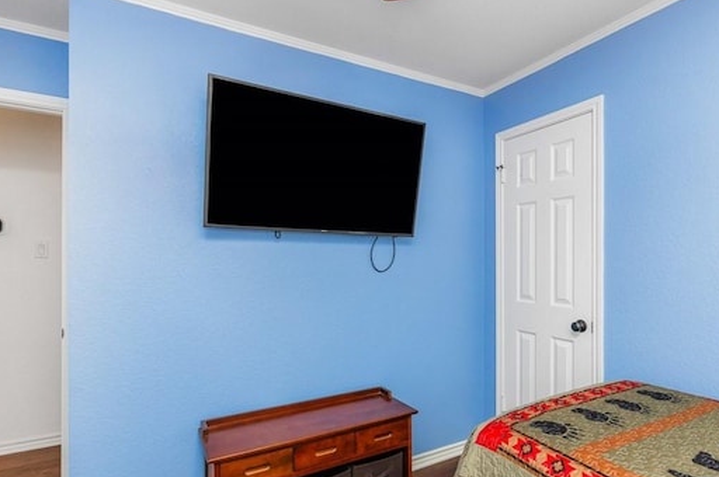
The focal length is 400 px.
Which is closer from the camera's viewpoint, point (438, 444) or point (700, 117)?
point (700, 117)

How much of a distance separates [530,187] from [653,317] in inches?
40.6

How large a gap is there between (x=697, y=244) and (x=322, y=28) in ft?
6.83

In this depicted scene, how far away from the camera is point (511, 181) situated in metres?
2.62

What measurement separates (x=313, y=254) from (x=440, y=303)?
0.95 meters

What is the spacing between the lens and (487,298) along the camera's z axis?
9.16 ft

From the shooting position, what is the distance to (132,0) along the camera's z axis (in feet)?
6.49

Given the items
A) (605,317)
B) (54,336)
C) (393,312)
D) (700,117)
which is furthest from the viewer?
(54,336)

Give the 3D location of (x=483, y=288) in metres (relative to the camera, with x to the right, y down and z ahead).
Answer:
(0.90, 0.37, 2.83)

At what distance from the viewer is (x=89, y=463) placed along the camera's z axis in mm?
1771

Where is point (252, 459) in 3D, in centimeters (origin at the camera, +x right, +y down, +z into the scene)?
(-46, 96, 172)

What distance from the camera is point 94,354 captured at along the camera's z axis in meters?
1.81

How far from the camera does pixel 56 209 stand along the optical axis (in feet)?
10.4

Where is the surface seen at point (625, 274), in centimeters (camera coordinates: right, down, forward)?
(135, 18, 193)

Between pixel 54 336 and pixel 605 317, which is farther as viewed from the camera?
pixel 54 336

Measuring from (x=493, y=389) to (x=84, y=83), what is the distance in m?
2.85

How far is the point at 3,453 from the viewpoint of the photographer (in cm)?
290

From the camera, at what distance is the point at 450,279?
8.89ft

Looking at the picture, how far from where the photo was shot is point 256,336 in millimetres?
2132

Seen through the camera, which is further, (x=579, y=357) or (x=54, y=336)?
(x=54, y=336)

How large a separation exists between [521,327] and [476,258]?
58cm

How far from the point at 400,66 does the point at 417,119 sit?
0.33 meters

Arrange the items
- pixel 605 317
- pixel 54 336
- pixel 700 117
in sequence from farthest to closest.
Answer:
1. pixel 54 336
2. pixel 605 317
3. pixel 700 117
